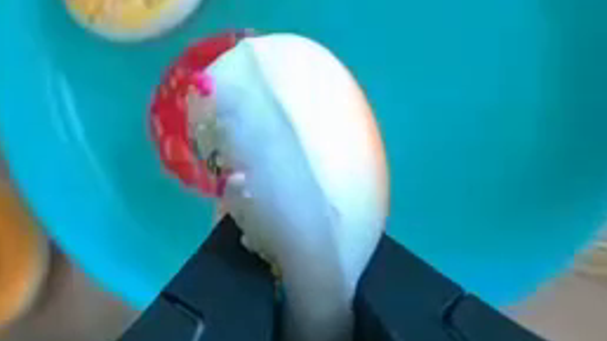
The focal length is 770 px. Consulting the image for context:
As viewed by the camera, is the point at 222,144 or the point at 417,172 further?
the point at 417,172

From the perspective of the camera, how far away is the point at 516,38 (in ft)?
0.731

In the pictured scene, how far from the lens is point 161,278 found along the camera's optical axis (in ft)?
0.724

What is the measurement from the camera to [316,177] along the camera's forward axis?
0.088 m

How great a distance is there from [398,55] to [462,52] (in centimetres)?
1.8

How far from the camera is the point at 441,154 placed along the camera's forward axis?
0.734 ft

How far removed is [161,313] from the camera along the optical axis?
0.071m

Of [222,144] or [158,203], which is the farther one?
[158,203]

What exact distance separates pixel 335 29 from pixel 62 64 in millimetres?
87

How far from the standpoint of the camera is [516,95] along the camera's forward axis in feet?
0.727

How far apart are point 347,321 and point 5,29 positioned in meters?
0.187

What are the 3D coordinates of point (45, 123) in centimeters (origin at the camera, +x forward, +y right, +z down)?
(23.2, -8.0, -1.5)

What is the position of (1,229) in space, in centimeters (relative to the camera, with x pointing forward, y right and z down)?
(23.1, -9.3, 1.8)

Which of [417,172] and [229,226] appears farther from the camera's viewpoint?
[417,172]

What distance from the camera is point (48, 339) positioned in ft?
0.803

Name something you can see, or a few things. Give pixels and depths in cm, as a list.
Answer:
- small pale cream donut [292,182]: 8.7 cm

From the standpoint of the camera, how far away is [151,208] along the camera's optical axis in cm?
23.4
